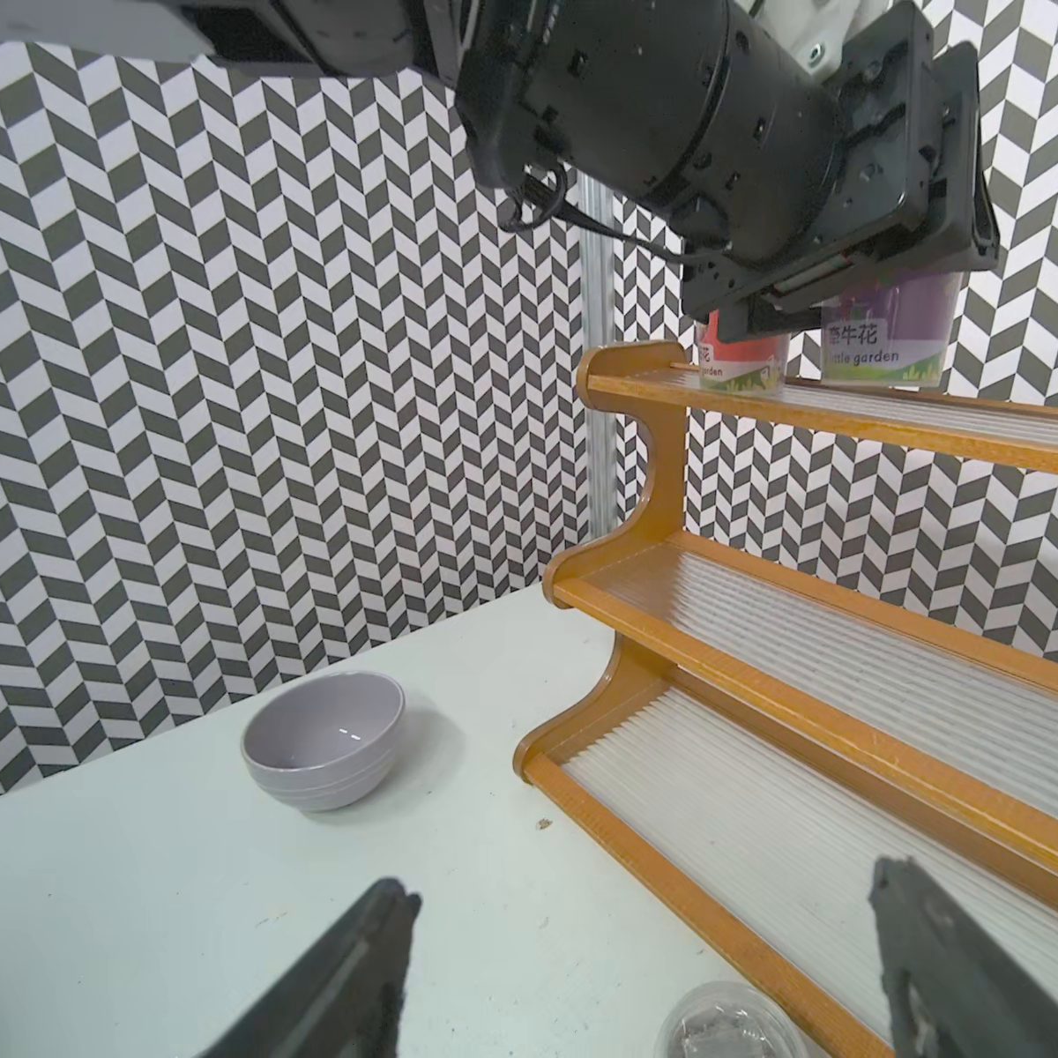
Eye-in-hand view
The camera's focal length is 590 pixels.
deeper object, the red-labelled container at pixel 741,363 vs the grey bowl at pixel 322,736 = The grey bowl
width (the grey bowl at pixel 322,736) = 12.5 centimetres
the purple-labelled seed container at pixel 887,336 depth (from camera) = 24.4 centimetres
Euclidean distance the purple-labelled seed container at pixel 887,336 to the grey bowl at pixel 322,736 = 49.8 centimetres
